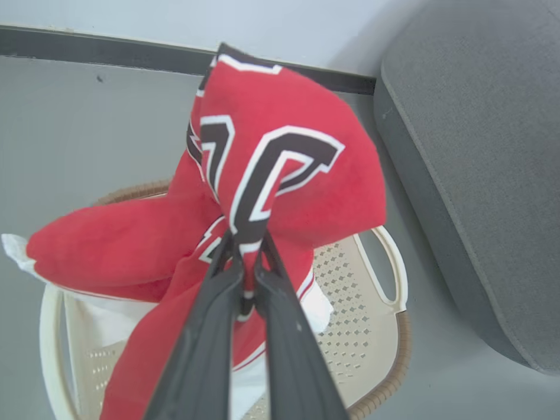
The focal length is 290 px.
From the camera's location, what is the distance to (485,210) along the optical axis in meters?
0.410

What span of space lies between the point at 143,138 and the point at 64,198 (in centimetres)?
14.2

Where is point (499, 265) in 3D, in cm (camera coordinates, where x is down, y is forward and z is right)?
(7.2, 39.4, 28.1)

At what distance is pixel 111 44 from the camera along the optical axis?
41.8 cm

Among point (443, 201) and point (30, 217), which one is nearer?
point (30, 217)

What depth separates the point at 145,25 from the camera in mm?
416

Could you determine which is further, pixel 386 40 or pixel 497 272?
pixel 386 40

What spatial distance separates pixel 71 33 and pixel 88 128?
145mm

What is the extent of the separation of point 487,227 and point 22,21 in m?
0.692

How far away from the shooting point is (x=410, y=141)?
504 millimetres

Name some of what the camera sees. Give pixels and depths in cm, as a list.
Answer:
- dark skirting strip [13, 45]: 37.0 cm

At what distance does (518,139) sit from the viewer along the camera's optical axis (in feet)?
1.262

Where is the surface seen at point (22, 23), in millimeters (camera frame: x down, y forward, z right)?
(-262, 357, -356)

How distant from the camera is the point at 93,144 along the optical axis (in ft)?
1.251

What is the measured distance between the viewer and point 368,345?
1.019 feet

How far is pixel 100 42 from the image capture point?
1.345 feet

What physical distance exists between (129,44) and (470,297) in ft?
2.057

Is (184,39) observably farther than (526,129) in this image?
Yes
